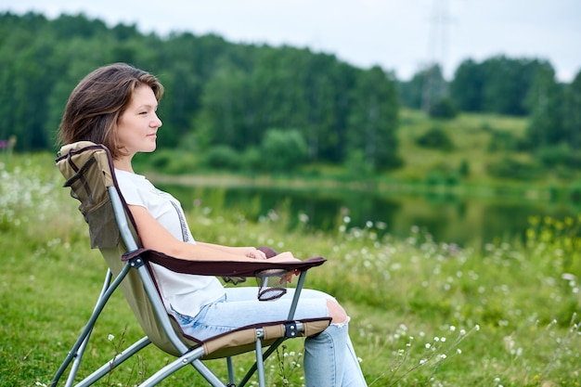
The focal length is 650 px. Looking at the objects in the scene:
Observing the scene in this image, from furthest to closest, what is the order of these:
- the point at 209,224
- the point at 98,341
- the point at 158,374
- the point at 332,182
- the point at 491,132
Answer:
the point at 491,132
the point at 332,182
the point at 209,224
the point at 98,341
the point at 158,374

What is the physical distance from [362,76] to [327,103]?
438cm

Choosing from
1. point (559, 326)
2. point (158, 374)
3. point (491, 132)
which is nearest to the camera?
point (158, 374)

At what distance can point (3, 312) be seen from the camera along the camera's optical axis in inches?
173

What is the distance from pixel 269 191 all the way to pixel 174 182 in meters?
10.7

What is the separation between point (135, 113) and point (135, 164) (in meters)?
47.5

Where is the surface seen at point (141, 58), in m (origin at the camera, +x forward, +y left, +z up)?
(65.56, 14.92, 13.57)

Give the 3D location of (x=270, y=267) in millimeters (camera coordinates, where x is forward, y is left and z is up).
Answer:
(2266, 69, -257)

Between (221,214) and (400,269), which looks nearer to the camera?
(400,269)

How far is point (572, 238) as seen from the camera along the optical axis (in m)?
9.36

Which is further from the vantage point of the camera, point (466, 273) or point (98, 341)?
point (466, 273)

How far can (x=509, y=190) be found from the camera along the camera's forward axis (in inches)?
2053

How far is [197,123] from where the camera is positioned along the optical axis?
68.9 m

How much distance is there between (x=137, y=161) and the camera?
48438 millimetres

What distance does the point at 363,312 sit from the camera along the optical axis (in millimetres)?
6066

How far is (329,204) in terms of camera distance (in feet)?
94.3

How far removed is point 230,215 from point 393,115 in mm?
55548

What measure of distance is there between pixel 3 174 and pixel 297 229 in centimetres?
398

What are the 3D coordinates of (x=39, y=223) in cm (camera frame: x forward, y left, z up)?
(727, 279, -33)

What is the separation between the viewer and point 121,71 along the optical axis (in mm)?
2547

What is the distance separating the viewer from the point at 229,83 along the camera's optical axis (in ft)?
228

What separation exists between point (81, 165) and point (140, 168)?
155ft

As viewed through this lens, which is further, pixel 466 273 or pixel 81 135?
pixel 466 273
